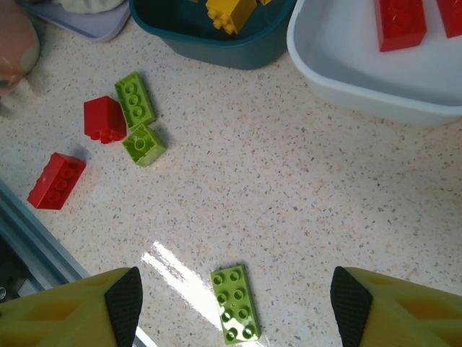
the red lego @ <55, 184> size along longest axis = 2.6 inches
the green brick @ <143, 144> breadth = 1.4 inches
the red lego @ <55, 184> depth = 12.4 inches
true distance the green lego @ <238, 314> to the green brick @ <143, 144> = 7.6 inches
